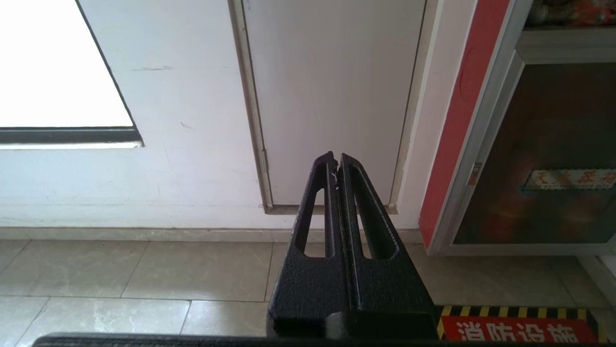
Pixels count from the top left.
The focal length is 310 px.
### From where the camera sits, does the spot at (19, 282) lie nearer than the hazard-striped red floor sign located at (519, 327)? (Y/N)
N

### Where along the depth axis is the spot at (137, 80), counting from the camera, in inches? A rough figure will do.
38 in

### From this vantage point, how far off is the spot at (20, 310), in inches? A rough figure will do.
49 in

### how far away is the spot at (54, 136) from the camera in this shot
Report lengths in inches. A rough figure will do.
47 in

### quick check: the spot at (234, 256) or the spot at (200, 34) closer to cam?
The spot at (200, 34)

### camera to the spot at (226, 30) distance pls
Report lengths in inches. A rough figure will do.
34 in

